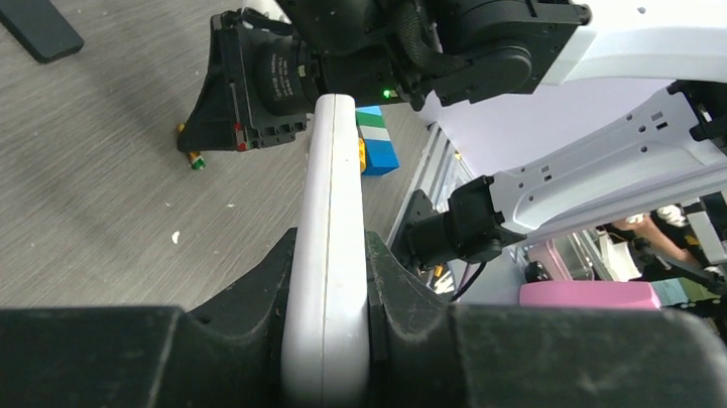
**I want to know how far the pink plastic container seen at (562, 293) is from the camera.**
75.4 centimeters

